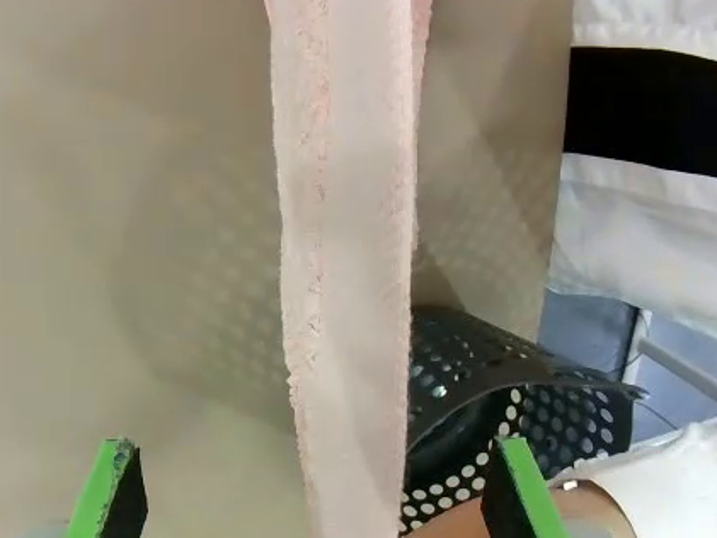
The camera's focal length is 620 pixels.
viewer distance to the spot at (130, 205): 46.8 centimeters
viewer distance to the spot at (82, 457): 51.5 centimeters
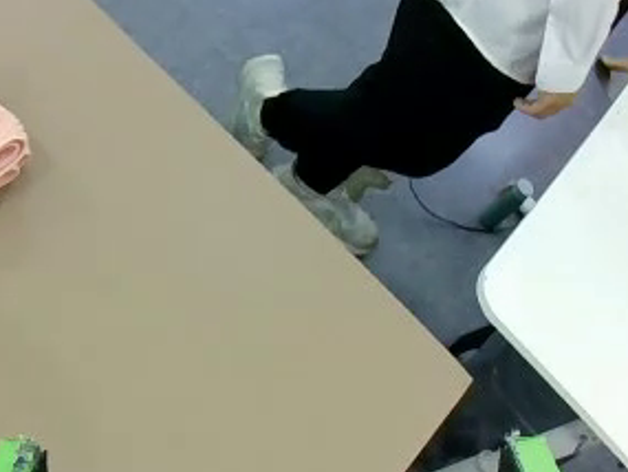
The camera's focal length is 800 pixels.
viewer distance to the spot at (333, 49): 222.6 centimeters
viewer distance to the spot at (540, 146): 238.7 centimeters
